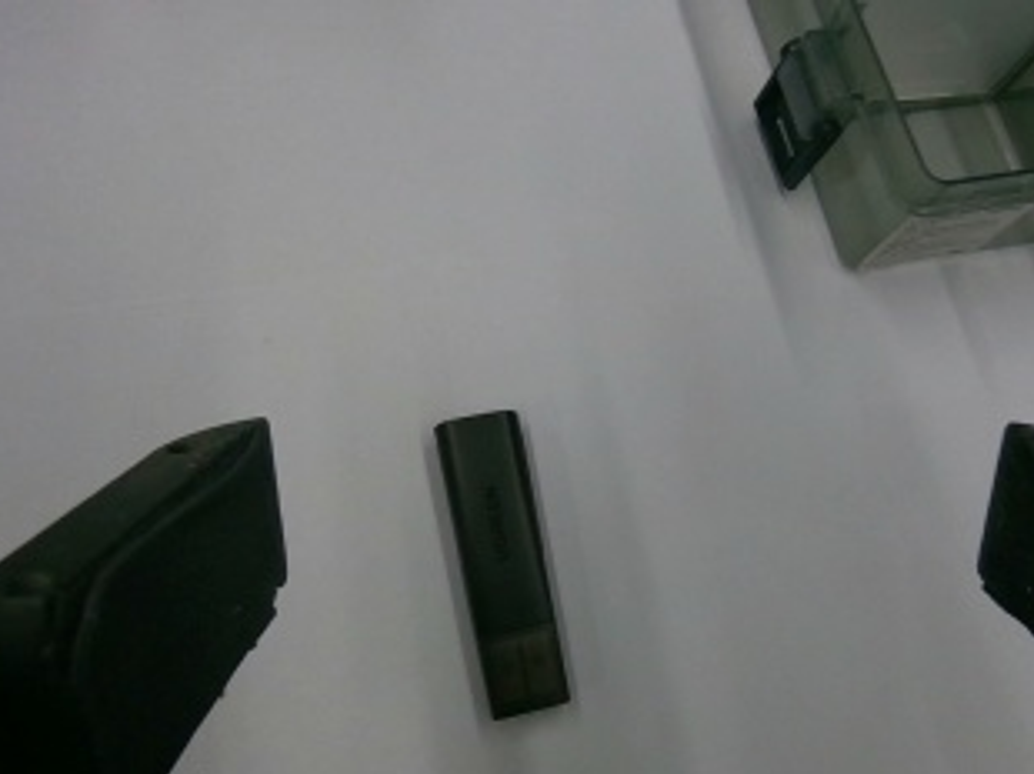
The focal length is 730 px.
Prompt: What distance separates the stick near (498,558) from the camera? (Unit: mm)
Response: 149 millimetres, roughly.

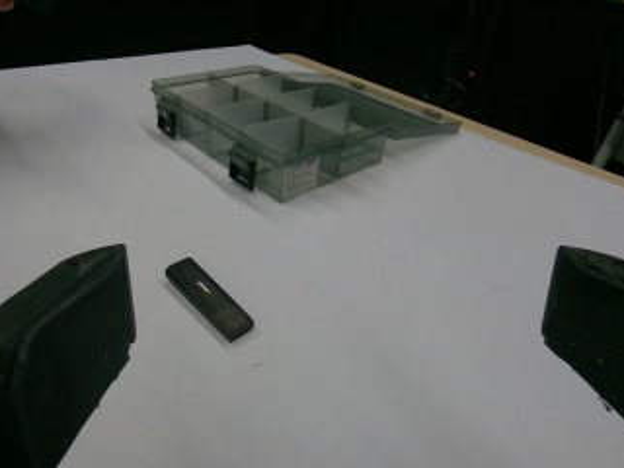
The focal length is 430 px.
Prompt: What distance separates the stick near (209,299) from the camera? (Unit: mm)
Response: 227 millimetres, roughly.

